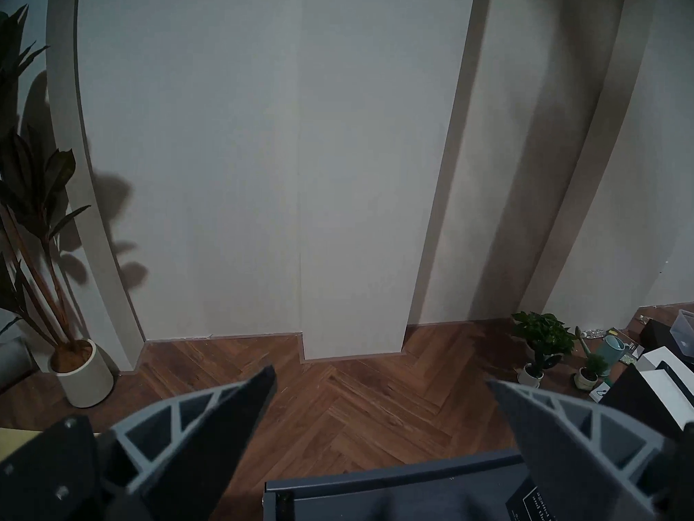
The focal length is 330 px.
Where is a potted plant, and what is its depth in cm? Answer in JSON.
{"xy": [586, 378], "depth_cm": 161.1}
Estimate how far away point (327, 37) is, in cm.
87.7
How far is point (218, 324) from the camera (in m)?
1.608
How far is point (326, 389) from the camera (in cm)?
147.4
